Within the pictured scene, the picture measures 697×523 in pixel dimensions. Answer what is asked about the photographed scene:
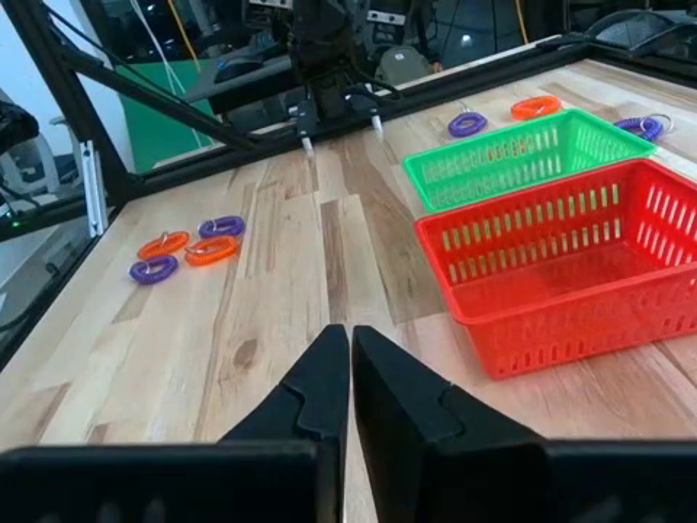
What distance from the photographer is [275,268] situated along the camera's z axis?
0.442 m

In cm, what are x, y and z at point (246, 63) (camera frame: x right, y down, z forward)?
(-23.9, -45.9, 107.2)

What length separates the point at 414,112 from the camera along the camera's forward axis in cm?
72.1

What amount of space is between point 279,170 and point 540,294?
1.421 ft

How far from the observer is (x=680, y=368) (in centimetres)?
25.5

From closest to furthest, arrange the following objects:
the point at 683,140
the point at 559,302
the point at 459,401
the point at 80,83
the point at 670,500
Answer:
the point at 670,500
the point at 459,401
the point at 559,302
the point at 683,140
the point at 80,83

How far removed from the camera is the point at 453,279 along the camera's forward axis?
35.0 cm

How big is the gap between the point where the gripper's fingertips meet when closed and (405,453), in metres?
0.042

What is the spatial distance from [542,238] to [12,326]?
518mm

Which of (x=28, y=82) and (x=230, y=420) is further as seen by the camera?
(x=28, y=82)

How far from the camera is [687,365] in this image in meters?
0.256

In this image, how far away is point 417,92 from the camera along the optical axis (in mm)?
754

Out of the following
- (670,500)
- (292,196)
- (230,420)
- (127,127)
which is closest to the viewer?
(670,500)

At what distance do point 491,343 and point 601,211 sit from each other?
152mm

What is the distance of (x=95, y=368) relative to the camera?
380 mm

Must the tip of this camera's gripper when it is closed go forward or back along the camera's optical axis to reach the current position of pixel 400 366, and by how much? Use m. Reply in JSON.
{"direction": "back", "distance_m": 0.027}

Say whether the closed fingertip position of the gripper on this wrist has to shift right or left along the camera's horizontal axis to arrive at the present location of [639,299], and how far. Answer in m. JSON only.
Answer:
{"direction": "right", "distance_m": 0.142}

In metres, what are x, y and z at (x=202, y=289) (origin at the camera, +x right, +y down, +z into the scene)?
(-0.142, 0.027, 0.443)

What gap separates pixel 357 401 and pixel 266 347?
264 mm

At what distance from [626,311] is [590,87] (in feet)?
1.519

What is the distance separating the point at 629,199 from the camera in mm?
330

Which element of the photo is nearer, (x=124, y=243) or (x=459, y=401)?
(x=459, y=401)

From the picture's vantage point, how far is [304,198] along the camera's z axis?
557 mm

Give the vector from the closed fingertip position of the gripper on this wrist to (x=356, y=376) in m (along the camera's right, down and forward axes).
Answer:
(0.001, 0.004, -0.016)

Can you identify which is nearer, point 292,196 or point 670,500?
point 670,500

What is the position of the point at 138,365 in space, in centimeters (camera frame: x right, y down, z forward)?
(-17.2, 8.5, 36.9)

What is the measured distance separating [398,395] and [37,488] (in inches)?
1.98
